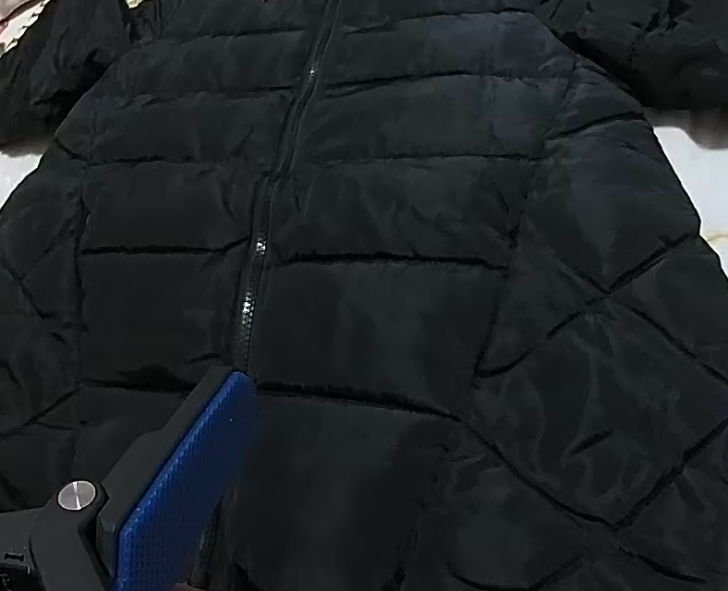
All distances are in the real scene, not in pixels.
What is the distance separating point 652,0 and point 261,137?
334 millimetres

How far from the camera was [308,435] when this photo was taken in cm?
27.2

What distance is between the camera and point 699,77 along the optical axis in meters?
0.313

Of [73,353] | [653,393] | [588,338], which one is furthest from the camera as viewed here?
[73,353]

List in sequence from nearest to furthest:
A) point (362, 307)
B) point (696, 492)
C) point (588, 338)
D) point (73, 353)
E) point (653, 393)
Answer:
point (696, 492) → point (653, 393) → point (588, 338) → point (362, 307) → point (73, 353)

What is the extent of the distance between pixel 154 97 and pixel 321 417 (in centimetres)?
29.9

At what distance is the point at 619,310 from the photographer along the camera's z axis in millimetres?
261

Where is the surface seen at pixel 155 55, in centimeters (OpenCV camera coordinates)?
(-19.4, -20.0, 45.0)

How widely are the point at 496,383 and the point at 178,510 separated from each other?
0.658 feet

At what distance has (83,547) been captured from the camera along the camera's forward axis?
69 mm

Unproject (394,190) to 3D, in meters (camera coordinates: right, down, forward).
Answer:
(0.018, -0.061, 0.327)

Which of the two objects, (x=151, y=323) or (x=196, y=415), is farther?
(x=151, y=323)

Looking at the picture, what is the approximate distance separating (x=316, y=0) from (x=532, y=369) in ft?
1.235

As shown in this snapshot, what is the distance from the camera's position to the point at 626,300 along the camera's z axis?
0.262 metres

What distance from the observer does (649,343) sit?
0.814 feet

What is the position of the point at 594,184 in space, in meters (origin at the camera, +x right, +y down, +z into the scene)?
(0.130, -0.062, 0.299)

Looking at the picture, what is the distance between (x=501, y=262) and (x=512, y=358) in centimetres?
5.3

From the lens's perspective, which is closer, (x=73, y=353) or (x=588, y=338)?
(x=588, y=338)

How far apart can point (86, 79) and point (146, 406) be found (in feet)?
1.034

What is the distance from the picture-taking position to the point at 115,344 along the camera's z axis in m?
0.321

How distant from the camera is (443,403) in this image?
26.7 centimetres

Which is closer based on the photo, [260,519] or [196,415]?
[196,415]

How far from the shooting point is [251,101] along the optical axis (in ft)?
1.317
